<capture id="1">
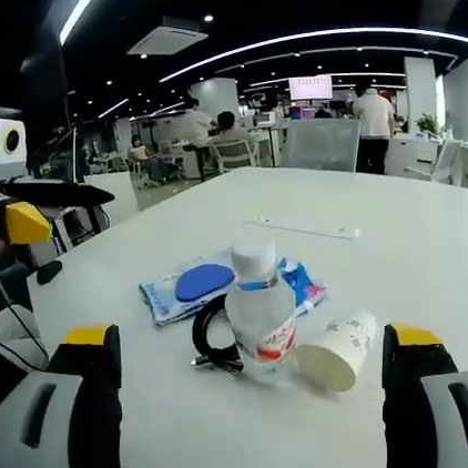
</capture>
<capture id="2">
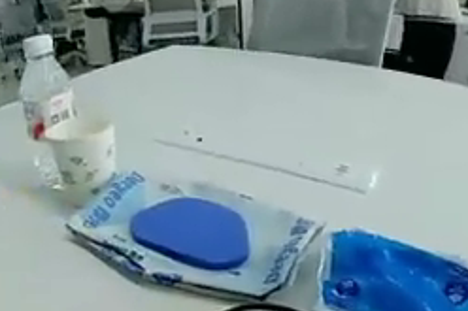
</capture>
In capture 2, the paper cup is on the left.
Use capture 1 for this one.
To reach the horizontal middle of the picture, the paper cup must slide left.
